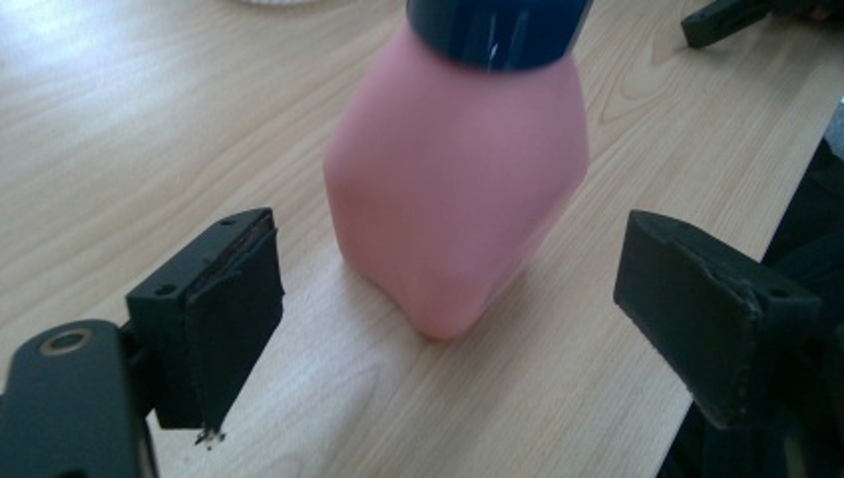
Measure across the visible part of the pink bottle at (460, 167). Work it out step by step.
True span ≈ 7.6 cm
Edge pixels: (325, 164), (586, 171)
Span in pixels = √((586 - 325)² + (171 - 164)²) = 261 px
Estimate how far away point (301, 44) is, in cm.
25.6
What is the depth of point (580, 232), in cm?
20.3
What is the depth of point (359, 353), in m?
0.17
